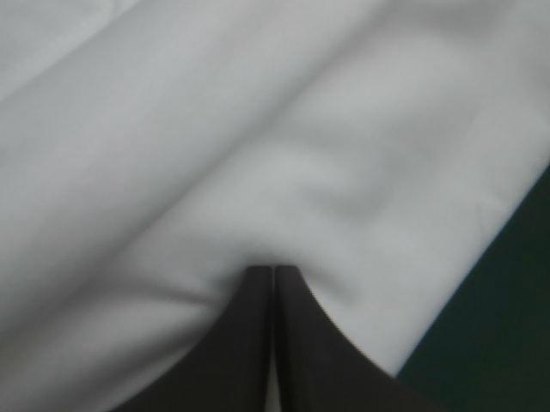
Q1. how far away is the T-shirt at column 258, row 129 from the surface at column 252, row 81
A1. 1.3 centimeters

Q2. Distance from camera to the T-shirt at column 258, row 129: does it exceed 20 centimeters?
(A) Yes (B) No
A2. (B)

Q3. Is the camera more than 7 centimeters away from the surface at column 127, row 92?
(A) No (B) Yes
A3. (B)

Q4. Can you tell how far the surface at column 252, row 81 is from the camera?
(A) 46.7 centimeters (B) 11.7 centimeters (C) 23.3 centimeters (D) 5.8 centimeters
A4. (B)

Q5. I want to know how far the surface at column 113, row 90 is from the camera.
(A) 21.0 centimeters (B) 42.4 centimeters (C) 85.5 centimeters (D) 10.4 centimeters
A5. (D)

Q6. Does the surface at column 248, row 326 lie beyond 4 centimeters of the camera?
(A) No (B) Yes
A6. (B)

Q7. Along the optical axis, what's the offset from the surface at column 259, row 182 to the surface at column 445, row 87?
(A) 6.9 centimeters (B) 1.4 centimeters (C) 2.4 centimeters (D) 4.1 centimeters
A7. (C)

